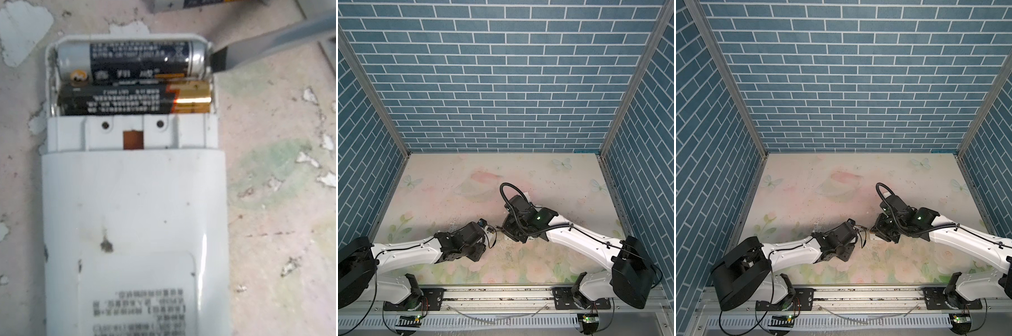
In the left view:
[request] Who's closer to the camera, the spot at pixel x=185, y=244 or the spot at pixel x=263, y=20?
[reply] spot at pixel x=185, y=244
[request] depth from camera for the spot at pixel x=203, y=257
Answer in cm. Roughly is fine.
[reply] 8
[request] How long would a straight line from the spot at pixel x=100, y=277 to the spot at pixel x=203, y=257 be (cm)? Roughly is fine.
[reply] 3
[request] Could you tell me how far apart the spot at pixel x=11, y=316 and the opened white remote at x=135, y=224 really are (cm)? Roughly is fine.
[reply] 5
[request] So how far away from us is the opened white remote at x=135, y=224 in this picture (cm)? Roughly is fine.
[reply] 8
